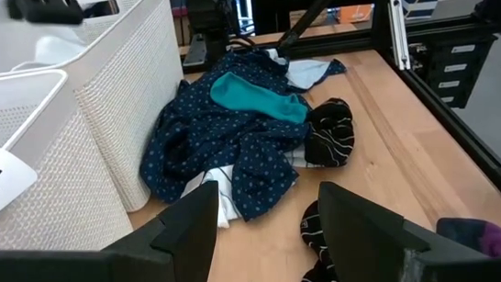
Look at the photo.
Q1. From the teal cloth at (241, 96), how far is the black garment at (328, 143) in mm?
A1. 212 millimeters

Q2. How wide is the black garment at (328, 143), so I know how far to open the claw in mm?
A2. 68 millimeters

